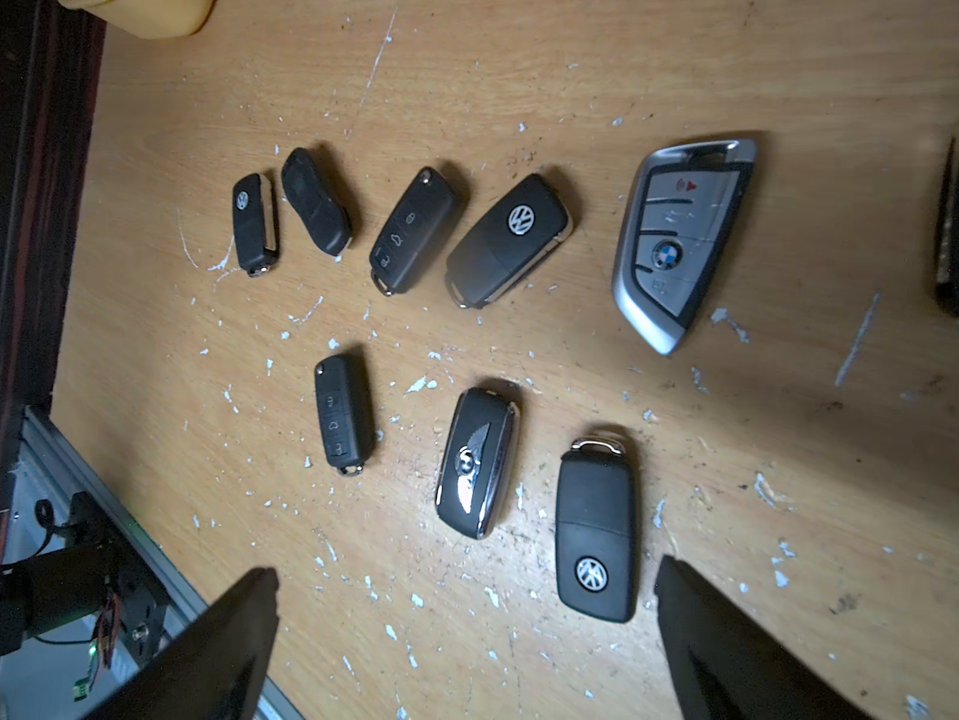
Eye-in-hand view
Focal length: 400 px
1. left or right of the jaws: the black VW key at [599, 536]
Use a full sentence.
For alignment with the black VW key at [599, 536], the direction of travel is right.
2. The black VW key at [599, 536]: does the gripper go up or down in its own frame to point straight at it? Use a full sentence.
To aim directly at the black VW key at [599, 536], the end effector must shift, in its own frame, down.
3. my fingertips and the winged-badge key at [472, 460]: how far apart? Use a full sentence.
The separation between the fingertips and the winged-badge key at [472, 460] measures 10 centimetres.
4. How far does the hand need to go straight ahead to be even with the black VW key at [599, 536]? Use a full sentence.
Counting only the direction the gripper points, the black VW key at [599, 536] is ahead of the jaw tips by 5 centimetres.
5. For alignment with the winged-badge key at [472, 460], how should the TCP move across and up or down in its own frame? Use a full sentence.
To center the winged-badge key at [472, 460] on the tool axis, the gripper moves 1 centimetre right and 4 centimetres down.
